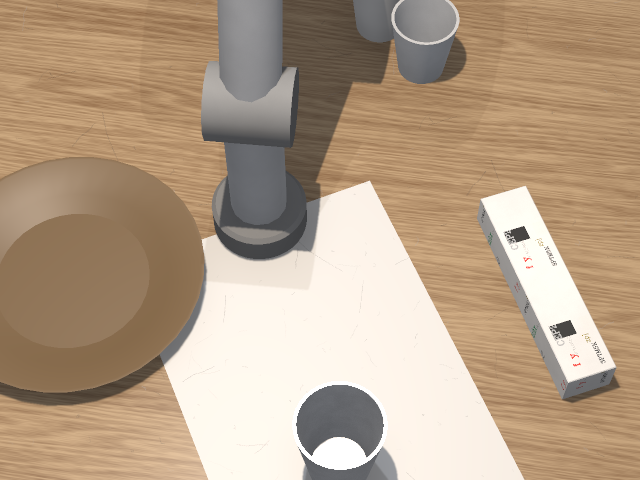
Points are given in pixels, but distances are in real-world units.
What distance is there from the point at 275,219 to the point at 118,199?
0.521 ft

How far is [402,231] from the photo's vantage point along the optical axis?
1.268 metres

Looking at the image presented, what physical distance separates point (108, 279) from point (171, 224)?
0.257 ft

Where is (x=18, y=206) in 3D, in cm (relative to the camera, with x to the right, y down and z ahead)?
(-28.8, -3.2, 127.0)

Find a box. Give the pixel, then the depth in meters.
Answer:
(545, 293), 1.192 meters

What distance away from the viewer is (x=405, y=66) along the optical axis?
1.339 meters

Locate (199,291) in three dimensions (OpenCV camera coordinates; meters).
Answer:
(-0.110, 0.047, 1.209)

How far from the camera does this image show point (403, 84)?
53.46 inches

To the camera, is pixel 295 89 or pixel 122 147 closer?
pixel 295 89

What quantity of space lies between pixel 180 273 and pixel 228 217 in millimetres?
68

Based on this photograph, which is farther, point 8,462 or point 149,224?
point 149,224

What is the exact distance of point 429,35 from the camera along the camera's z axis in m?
1.361

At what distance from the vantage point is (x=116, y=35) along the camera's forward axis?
139.2 centimetres

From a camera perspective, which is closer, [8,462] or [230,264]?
[8,462]

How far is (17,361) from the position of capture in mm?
1185

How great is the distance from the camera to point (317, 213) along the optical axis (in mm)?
1279

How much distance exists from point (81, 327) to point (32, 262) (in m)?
0.086

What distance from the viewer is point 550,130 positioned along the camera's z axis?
1328 mm
